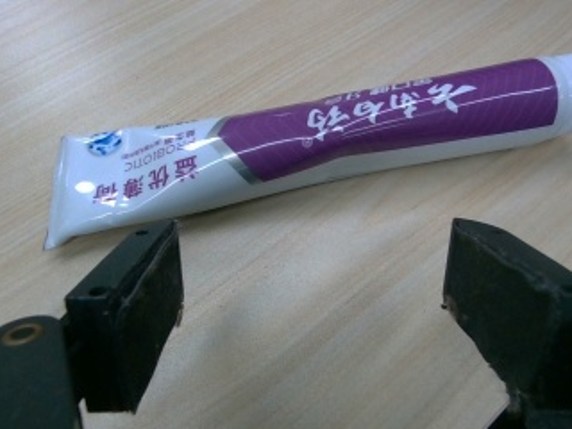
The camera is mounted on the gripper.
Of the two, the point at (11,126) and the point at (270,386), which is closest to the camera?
The point at (270,386)
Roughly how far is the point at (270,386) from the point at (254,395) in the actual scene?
Approx. 0.5 cm
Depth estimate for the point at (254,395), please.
Approx. 11.5 cm
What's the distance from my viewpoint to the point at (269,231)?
Approx. 13.9 cm
